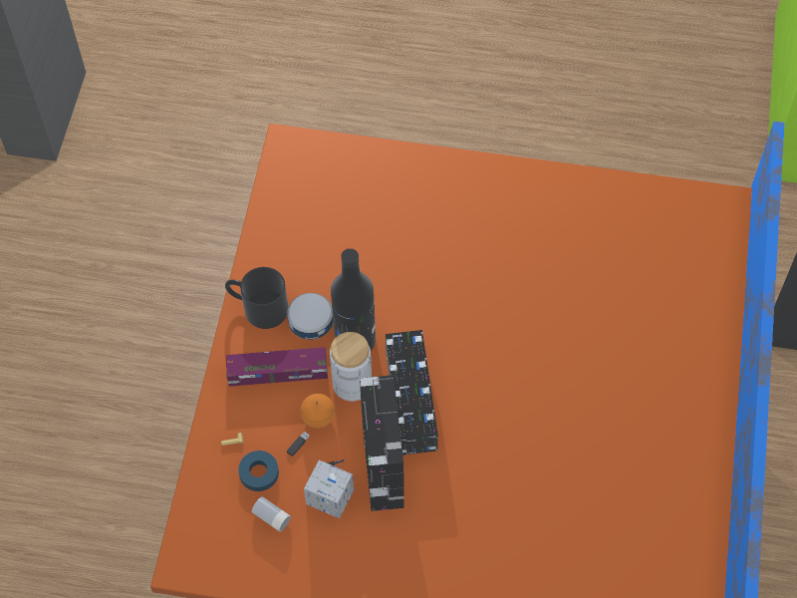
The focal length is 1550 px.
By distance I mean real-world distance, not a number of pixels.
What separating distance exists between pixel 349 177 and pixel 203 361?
1018 mm

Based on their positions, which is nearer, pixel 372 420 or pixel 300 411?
pixel 372 420

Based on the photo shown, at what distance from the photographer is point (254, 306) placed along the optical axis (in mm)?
2835

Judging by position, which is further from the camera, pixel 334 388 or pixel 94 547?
pixel 94 547

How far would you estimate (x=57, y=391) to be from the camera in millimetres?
3882

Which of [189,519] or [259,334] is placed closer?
[189,519]

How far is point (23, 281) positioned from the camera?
4.039 m

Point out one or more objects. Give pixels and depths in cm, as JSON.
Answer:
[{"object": "battery", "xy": [271, 513], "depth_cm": 268.7}]

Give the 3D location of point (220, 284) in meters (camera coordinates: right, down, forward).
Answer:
(-0.462, -0.038, 4.031)

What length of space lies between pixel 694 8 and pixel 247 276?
6.966ft

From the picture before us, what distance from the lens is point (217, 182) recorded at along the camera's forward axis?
4188mm

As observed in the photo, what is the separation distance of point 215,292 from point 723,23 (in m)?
1.659

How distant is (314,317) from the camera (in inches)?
113.21

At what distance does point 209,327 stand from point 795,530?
5.018ft

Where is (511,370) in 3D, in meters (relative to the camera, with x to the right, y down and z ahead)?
(0.208, 0.131, 2.858)

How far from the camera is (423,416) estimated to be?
2740mm

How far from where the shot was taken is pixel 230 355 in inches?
111.47

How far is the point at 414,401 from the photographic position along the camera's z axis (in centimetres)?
275.4
